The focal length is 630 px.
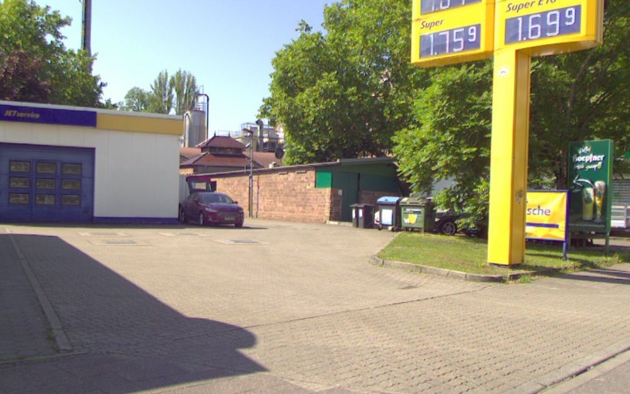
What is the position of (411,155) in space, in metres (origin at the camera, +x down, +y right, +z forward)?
(-1.47, 3.44, 23.63)

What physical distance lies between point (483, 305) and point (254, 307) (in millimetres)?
3644

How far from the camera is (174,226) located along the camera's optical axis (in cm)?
2458

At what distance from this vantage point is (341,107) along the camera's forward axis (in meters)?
35.7

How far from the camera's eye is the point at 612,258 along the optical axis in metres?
17.8

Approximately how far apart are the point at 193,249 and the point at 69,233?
5545 mm

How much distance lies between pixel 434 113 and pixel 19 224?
14925mm

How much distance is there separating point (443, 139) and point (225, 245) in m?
7.31

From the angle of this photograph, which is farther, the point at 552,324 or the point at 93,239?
the point at 93,239

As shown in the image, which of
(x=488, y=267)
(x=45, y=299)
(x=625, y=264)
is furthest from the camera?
(x=625, y=264)

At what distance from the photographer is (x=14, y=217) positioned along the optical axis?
23082mm

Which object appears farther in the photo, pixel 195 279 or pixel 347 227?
pixel 347 227

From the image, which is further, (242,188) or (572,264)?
(242,188)

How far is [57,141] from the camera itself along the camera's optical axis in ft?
77.7

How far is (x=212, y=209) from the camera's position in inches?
1008

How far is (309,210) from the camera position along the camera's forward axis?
3527cm

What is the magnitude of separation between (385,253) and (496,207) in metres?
2.66

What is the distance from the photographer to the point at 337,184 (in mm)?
33893

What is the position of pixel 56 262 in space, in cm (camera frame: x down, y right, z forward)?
(122, -500, 1163)

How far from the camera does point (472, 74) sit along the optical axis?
19836 mm

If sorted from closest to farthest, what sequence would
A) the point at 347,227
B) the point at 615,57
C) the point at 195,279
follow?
the point at 195,279 → the point at 615,57 → the point at 347,227

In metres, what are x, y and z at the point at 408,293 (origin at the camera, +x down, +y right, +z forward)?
(1.54, 1.52, 10.65)

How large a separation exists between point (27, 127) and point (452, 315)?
778 inches
